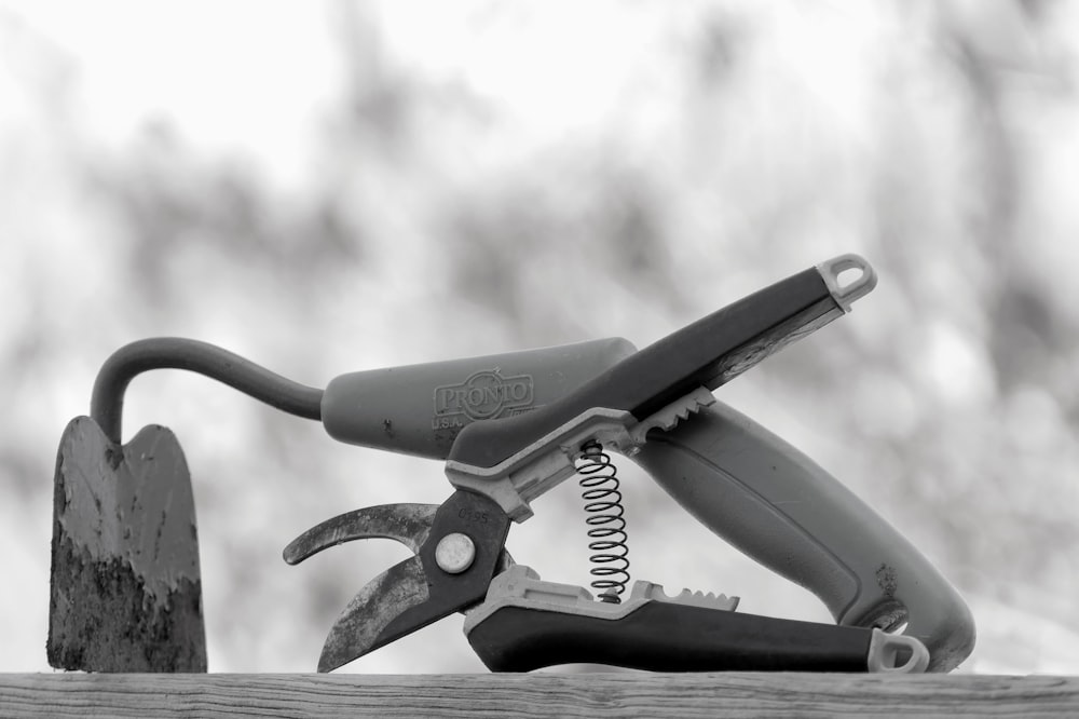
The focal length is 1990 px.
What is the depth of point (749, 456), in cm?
57.6
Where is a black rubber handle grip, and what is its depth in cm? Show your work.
Pixel: (666, 640)
Edges: (468, 637), (866, 647)
Size in pixels = √((866 − 468)² + (647 − 637)²) = 398 px
Physical size ≈ 10.7 cm
Depth = focal length × physical size / size in pixels = 1990 × 10.7 / 398 = 53.5 cm
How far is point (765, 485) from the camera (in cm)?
57.2
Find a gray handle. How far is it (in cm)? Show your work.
Pixel: (805, 529)
Edges: (653, 432), (973, 642)
Size in pixels = √((973 − 653)² + (642 − 432)²) = 383 px
Physical size ≈ 10.9 cm
Depth = focal length × physical size / size in pixels = 1990 × 10.9 / 383 = 56.6 cm
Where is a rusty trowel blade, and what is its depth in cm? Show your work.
Pixel: (123, 555)
Edges: (91, 419), (132, 669)
Size in pixels = √((132 − 91)² + (669 − 419)²) = 253 px
Physical size ≈ 8.7 cm
Depth = focal length × physical size / size in pixels = 1990 × 8.7 / 253 = 68.4 cm
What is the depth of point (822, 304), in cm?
56.4
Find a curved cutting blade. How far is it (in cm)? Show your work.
Pixel: (422, 583)
Edges: (318, 667), (504, 514)
Size in pixels = √((504 − 318)² + (667 − 514)²) = 241 px
Physical size ≈ 6.9 cm
Depth = focal length × physical size / size in pixels = 1990 × 6.9 / 241 = 57.0 cm
